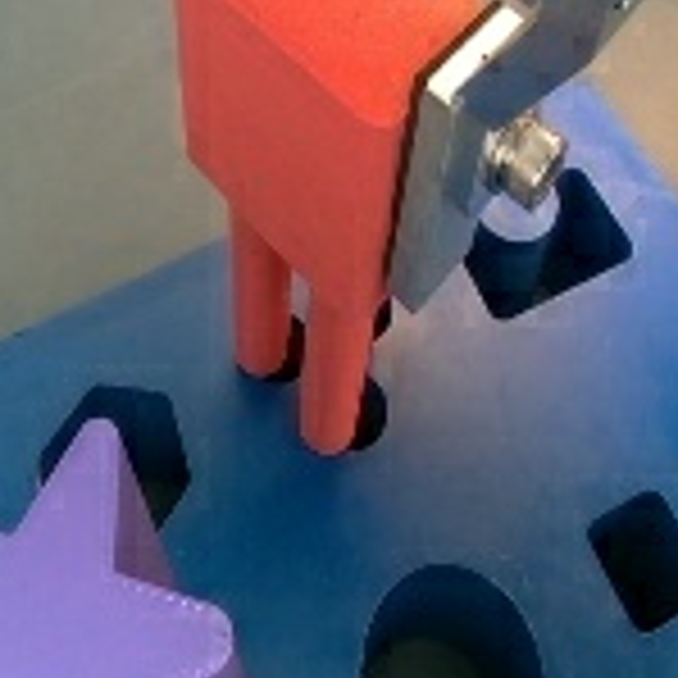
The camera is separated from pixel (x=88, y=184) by 30.5 cm.
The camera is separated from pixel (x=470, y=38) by 10.9 cm.
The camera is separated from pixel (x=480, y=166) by 11.5 cm.
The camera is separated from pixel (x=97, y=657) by 7.7 cm.
